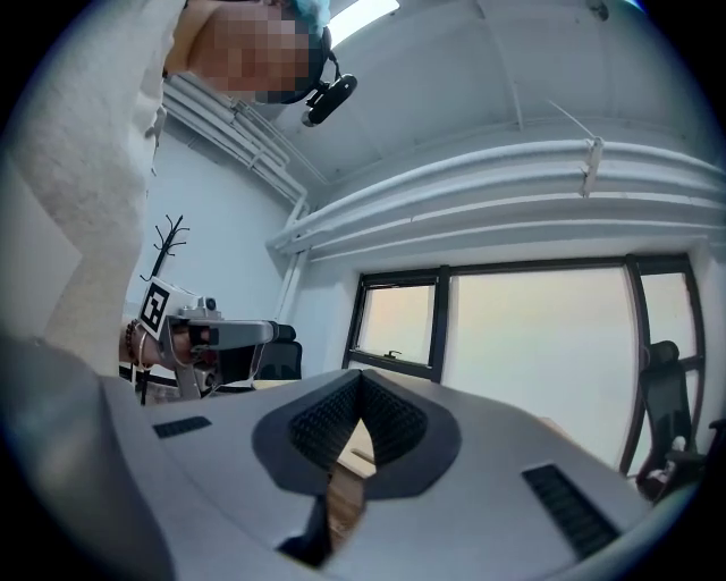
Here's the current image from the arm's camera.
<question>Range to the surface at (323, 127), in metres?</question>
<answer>Roughly 1.718 metres from the viewpoint.</answer>
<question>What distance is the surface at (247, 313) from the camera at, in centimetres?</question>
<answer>I'd say 194.0 centimetres.</answer>
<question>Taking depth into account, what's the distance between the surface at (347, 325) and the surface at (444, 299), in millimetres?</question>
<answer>I'd say 997 millimetres.</answer>
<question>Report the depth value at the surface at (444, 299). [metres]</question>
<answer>About 1.329 metres from the camera.</answer>
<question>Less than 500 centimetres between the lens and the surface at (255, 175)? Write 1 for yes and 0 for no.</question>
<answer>1</answer>
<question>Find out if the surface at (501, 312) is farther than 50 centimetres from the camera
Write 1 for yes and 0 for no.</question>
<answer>1</answer>
